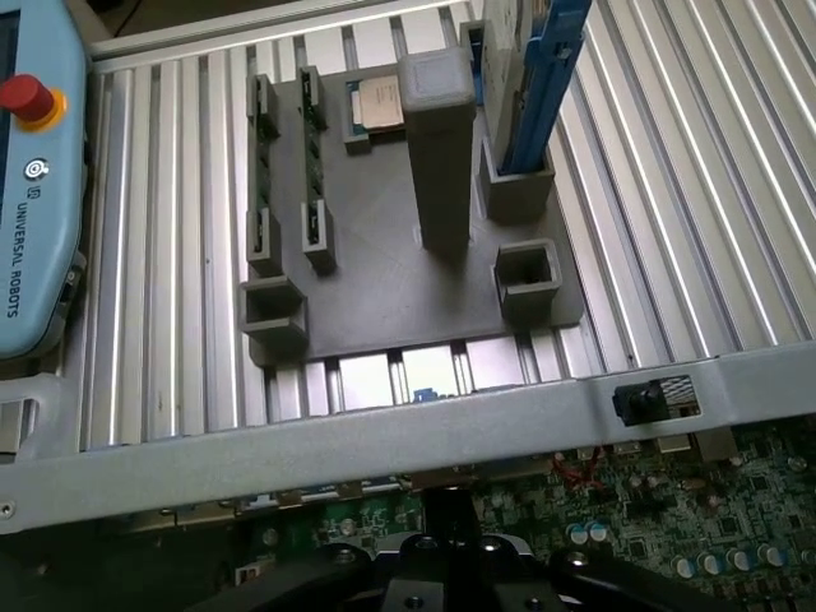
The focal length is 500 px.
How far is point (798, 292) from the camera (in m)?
0.30
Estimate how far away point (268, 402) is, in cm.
31.0
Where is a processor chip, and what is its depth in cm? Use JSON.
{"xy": [375, 103], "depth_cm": 34.9}
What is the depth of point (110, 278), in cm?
34.7
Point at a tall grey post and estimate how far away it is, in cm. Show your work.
Location: (440, 147)
Edges: (411, 159), (470, 152)
Span in the image = √((470 − 411)² + (159 − 152)²) = 59 px
Physical span ≈ 2.7 cm
Distance from the camera = focal length × physical span ÷ span in the image = 500 × 2.7 ÷ 59 = 22.9 cm
